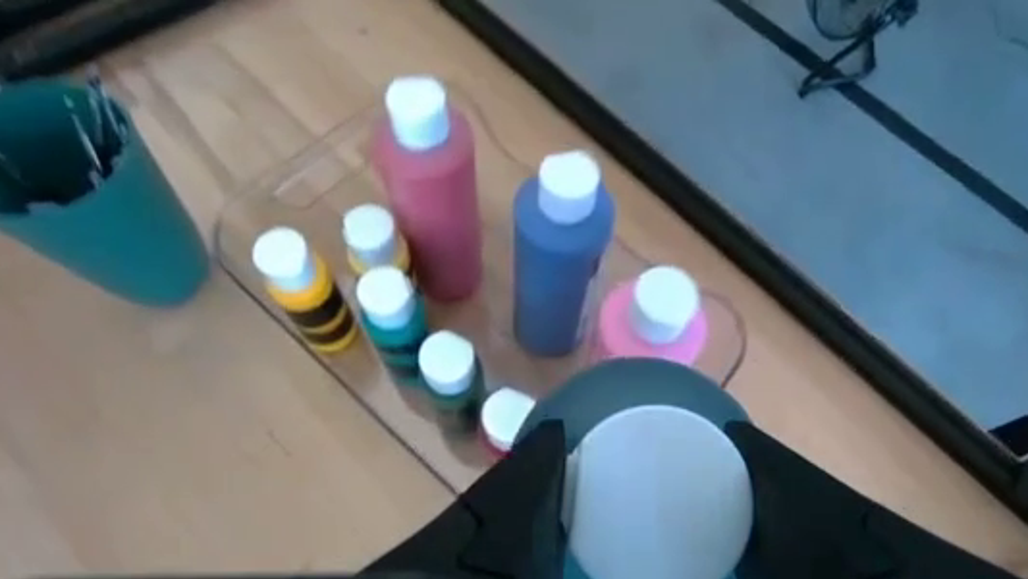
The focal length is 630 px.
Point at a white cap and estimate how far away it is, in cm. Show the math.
Location: (415, 99)
Edges: (412, 76), (422, 148)
Size in pixels = sqrt((422 - 412)^2 + (148 - 76)^2) = 73 px
Real size ≈ 3.3 cm
Distance from the camera = focal length * real size / size in pixels = 630 * 3.3 / 73 = 28.5 cm
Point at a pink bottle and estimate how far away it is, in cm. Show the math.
Location: (425, 141)
Edges: (387, 192), (475, 185)
Size in pixels = sqrt((475 - 387)^2 + (192 - 185)^2) = 88 px
Real size ≈ 4.6 cm
Distance from the camera = focal length * real size / size in pixels = 630 * 4.6 / 88 = 32.9 cm
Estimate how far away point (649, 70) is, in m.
1.691
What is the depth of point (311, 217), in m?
0.447
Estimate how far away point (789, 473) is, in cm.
8.3
